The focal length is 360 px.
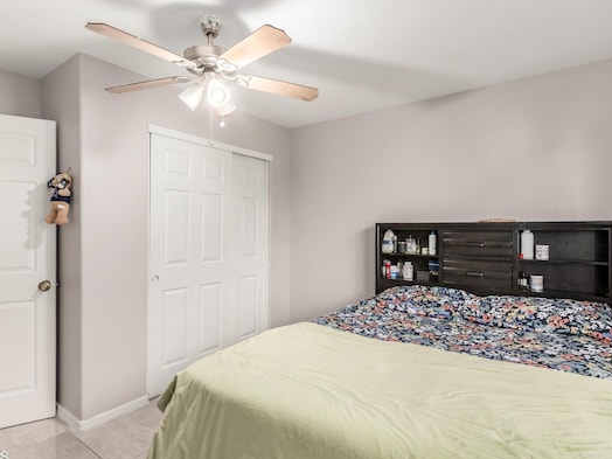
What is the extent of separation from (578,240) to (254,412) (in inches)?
101

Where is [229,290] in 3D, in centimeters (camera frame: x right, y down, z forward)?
(-74, 58, 347)

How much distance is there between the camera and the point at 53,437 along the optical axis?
7.44 feet

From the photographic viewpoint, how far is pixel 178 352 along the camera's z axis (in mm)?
2991

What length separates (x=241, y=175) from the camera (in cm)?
359

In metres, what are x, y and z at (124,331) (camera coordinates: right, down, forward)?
(-1.31, 0.73, 2.58)

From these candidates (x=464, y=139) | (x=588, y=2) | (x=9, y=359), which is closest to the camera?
(x=588, y=2)

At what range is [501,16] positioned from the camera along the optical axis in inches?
78.4

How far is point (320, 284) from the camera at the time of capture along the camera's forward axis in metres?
3.88

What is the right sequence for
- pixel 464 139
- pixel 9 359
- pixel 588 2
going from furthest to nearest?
pixel 464 139
pixel 9 359
pixel 588 2

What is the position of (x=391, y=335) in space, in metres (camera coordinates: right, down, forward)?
(0.48, 0.60, 2.07)

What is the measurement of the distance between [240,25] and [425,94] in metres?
1.74

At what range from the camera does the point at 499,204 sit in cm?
289

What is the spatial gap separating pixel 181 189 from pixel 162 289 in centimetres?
82

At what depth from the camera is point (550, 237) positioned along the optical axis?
8.83ft

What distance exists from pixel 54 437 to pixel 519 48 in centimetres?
385

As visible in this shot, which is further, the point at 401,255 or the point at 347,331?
the point at 401,255

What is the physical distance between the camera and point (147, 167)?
8.94ft

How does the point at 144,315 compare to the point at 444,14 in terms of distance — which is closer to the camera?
the point at 444,14

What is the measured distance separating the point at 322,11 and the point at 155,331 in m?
2.49

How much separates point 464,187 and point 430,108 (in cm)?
77

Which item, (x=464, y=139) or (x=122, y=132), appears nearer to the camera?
(x=122, y=132)

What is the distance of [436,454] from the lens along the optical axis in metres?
1.02
